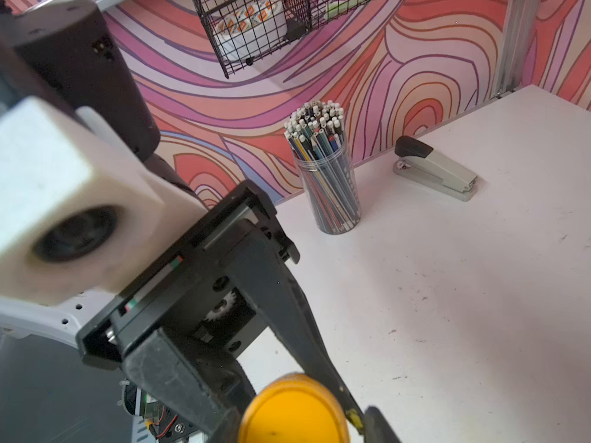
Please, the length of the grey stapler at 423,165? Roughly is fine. Approximately 14 cm
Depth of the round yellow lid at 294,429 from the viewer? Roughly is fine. Approximately 9 cm
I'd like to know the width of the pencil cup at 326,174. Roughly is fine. Approximately 8 cm
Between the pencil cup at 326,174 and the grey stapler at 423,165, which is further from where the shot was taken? The grey stapler
